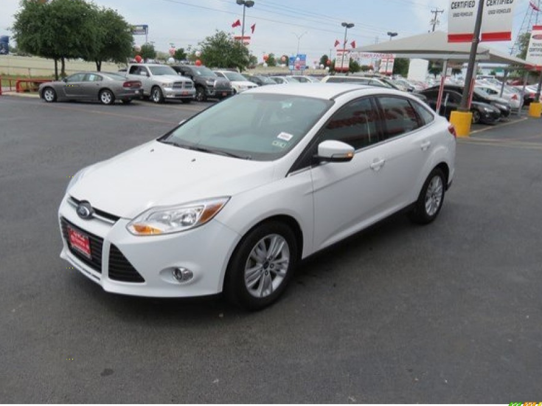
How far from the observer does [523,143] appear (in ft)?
46.4

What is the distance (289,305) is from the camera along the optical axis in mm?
3595

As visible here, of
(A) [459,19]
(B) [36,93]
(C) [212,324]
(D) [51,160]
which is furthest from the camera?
(B) [36,93]

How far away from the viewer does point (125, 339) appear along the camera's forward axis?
3.09 m

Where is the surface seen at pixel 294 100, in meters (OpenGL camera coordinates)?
(0.21, 0.94, -4.24)

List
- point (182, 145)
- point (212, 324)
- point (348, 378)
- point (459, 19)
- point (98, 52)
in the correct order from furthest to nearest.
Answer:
point (98, 52) > point (459, 19) > point (182, 145) > point (212, 324) > point (348, 378)

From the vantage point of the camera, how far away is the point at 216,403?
2.58m

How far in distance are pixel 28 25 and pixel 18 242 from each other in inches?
938

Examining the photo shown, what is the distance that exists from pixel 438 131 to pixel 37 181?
5684 millimetres

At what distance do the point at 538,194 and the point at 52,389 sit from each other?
7465mm

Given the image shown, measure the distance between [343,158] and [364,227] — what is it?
99 cm

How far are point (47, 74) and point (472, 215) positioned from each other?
59.5m

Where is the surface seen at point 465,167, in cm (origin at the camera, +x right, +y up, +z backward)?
(389, 72, -940)

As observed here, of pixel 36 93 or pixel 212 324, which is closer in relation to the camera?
pixel 212 324

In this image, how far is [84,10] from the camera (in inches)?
973

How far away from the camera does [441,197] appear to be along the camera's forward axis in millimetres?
5695

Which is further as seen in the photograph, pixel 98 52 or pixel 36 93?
pixel 98 52

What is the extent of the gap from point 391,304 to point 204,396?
1.73 m

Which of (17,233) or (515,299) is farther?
(17,233)

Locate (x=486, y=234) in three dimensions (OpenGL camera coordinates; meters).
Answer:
(2.47, -0.36, -5.41)

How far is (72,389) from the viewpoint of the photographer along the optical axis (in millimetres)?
2620

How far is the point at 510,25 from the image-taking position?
46.2ft

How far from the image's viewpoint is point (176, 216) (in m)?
3.02
